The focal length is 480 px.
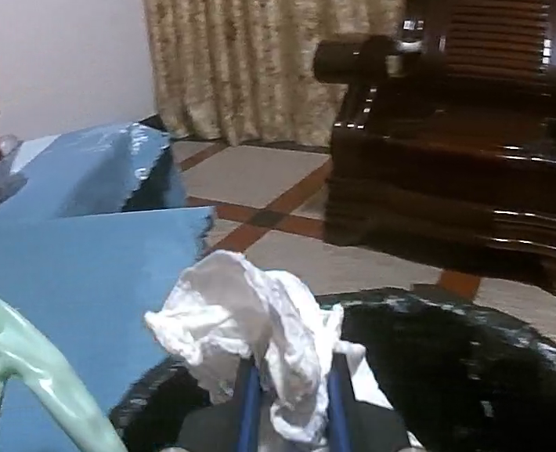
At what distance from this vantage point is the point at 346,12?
2.005 meters

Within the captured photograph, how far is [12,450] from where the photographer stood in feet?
1.006

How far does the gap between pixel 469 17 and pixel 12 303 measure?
1.662m

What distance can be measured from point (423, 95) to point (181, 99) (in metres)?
1.501

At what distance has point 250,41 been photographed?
7.494 ft

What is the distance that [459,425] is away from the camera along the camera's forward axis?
340mm

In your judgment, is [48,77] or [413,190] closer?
[413,190]

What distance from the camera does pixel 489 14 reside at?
4.857 ft

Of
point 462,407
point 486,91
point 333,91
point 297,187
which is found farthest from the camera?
point 333,91

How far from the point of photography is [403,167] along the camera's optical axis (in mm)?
1268

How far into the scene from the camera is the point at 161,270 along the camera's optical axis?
1.700 ft

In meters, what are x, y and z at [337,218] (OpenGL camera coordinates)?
(0.180, 0.025, -1.463)

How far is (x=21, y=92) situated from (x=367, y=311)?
218.7 cm

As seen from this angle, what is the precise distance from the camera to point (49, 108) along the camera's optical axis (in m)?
2.150

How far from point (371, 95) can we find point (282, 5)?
1067 millimetres

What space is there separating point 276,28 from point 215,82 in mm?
474

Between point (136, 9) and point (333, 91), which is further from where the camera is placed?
point (136, 9)

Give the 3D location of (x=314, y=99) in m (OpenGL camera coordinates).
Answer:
(0.173, 0.614, -2.267)

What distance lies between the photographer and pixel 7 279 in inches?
21.09

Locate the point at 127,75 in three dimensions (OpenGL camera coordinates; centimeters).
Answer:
(-84.9, 85.3, -252.9)

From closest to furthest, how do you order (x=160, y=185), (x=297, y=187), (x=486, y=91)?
(x=160, y=185), (x=486, y=91), (x=297, y=187)

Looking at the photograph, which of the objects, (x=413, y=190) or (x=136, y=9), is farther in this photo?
(x=136, y=9)

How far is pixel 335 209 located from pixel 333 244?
0.405ft
